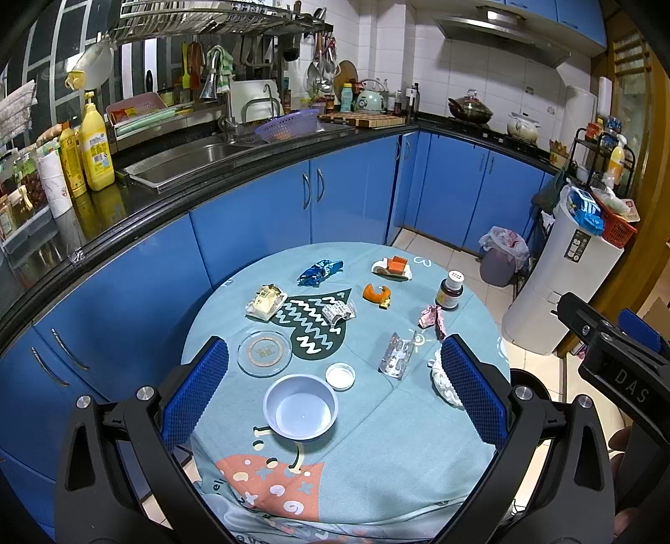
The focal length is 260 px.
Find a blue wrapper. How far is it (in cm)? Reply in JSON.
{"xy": [319, 270], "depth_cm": 49.5}
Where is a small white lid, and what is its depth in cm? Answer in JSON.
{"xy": [340, 376], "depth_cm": 34.5}
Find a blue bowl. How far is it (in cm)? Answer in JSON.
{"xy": [298, 405], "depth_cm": 29.7}
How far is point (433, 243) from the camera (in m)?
1.728
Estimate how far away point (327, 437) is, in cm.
27.3
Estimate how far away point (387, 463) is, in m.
0.244
